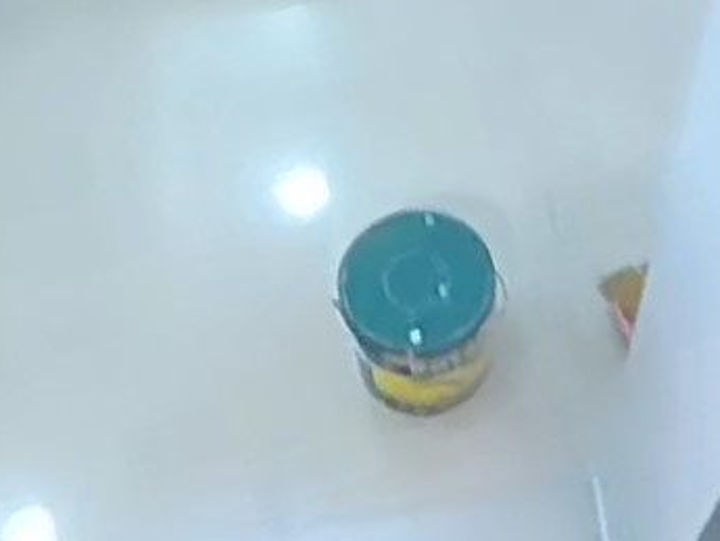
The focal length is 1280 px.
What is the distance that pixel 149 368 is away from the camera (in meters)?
1.63

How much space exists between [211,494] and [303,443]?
11.8 cm

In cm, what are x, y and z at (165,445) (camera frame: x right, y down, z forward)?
(-22.5, 20.6, 157.8)

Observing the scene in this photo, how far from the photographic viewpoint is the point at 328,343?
1.62 meters

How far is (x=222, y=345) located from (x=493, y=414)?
1.174ft

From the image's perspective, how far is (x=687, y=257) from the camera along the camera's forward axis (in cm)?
88.9

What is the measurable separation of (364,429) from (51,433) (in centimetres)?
36.9

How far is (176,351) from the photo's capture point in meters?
1.65

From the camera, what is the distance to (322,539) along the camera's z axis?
1480 millimetres

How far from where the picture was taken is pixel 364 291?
1392mm

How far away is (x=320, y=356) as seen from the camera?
5.299 ft

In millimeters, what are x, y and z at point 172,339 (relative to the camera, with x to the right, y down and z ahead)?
(-230, 85, 1656)

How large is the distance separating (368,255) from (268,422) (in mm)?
294

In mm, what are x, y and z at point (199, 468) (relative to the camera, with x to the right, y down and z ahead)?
(-184, 231, 1555)

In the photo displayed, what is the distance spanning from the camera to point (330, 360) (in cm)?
160.7

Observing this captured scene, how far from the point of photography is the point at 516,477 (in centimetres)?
149.0

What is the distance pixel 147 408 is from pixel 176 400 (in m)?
0.04

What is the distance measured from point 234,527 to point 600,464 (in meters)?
0.43
